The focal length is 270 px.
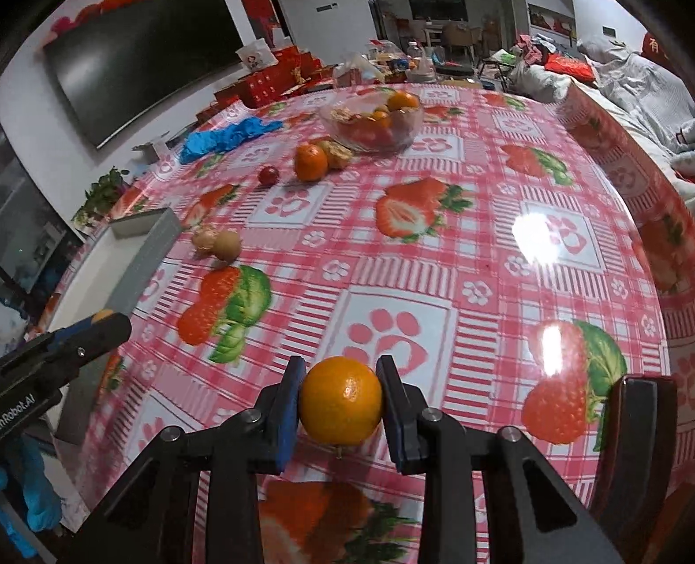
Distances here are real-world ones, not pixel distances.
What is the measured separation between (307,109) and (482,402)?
1.856 feet

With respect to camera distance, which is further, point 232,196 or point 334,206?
point 232,196

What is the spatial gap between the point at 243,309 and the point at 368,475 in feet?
0.46

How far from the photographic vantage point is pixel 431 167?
9.70 inches

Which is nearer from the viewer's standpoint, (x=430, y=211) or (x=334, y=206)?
(x=430, y=211)

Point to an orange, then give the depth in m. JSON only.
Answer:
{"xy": [310, 161], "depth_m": 0.248}

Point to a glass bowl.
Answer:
[373,121]

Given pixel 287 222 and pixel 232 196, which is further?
pixel 232 196

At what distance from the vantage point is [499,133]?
281 millimetres

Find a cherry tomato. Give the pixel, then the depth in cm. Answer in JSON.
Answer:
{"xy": [268, 175], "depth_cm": 27.7}

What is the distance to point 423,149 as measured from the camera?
0.27 m

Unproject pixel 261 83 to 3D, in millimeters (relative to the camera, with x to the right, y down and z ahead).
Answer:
(-644, -1561, 1611)

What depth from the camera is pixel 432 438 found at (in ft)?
0.21

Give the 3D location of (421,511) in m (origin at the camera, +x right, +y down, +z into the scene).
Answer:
(0.037, 0.108, 0.091)

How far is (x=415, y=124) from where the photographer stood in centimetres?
25.4

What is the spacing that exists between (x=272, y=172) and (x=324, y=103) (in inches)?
12.48

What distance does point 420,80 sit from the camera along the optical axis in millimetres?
517

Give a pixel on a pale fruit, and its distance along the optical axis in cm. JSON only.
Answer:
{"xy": [228, 246], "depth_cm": 20.9}

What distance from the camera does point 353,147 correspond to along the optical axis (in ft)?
0.92

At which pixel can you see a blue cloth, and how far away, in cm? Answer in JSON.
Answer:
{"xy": [223, 135], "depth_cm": 43.9}

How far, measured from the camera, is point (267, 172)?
0.906 feet

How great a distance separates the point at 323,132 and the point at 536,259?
329mm
